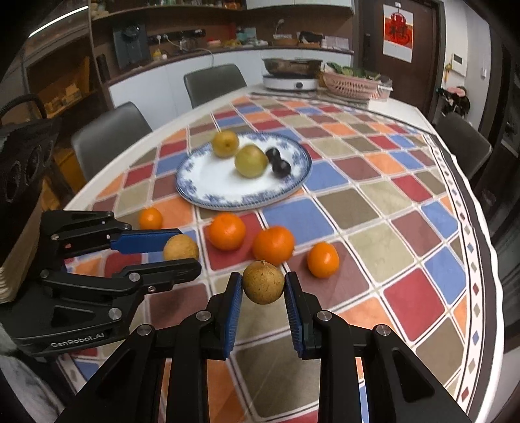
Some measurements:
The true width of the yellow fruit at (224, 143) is 0.05 m.
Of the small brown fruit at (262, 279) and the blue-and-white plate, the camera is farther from the blue-and-white plate.
